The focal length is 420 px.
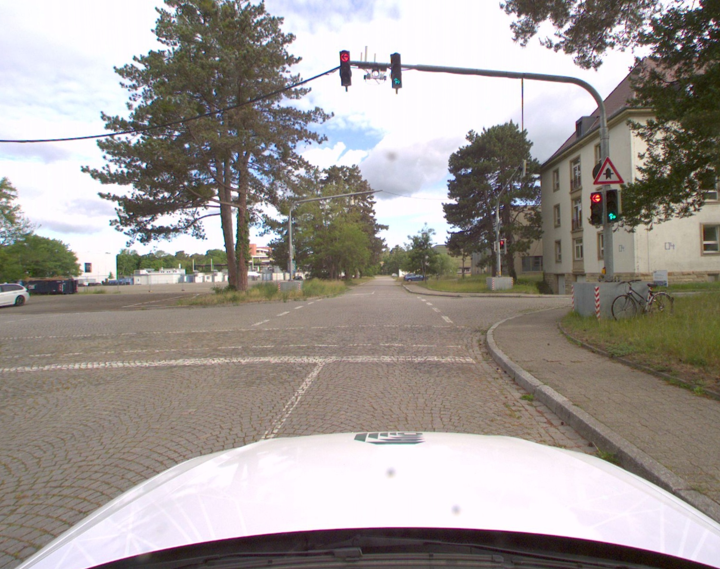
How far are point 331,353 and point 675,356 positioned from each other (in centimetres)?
562

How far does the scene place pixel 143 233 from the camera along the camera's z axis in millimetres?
29637

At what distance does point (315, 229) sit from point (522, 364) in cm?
5532

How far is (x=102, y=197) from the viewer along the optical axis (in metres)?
22.3

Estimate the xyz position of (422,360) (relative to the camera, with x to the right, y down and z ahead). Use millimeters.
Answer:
(1164, 1348, 7532)

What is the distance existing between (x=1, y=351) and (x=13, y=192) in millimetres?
35415

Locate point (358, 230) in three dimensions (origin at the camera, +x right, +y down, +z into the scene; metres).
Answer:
(-0.03, -7.57, 59.18)

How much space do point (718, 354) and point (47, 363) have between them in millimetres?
11362

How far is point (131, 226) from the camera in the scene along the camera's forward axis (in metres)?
27.9

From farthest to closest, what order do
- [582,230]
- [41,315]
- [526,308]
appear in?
1. [582,230]
2. [41,315]
3. [526,308]

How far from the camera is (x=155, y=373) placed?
283 inches

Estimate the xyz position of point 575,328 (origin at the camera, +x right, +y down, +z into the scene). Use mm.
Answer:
(4805, 953, 9001)

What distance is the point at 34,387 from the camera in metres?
6.55

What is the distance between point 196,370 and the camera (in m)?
7.30

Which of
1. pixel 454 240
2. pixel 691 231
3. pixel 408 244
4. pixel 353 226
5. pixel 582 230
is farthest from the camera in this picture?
pixel 353 226

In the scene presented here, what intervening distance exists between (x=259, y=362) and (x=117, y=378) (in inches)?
86.0

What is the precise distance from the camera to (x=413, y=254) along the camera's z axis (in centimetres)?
5238

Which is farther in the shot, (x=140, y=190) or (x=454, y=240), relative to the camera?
(x=454, y=240)

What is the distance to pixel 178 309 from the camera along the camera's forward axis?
2237 cm

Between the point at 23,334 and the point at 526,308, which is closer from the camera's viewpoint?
the point at 23,334

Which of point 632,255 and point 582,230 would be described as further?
point 582,230

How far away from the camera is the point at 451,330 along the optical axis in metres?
11.1

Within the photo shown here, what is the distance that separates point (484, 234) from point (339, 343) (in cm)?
3578
